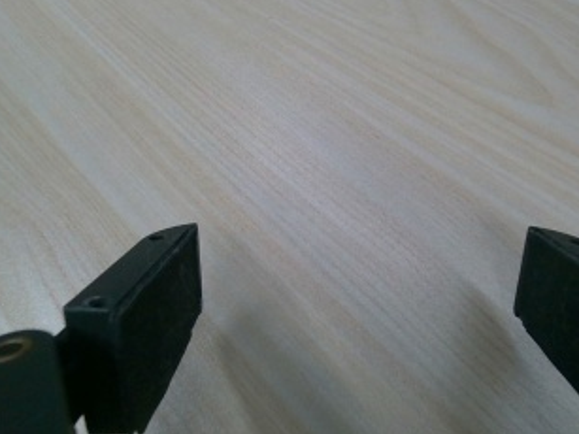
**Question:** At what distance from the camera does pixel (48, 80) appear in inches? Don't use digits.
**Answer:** six inches

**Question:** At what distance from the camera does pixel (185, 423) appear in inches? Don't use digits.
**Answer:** four inches

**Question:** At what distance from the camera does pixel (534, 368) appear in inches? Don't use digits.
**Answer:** four inches

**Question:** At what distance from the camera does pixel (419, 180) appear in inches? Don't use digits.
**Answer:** five inches

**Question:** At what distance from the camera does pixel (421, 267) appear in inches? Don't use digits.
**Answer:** five inches

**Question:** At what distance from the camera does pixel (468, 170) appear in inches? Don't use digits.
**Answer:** five inches

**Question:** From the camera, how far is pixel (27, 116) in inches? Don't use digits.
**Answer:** six inches

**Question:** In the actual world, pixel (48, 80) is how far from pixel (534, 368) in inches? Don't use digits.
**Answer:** seven inches

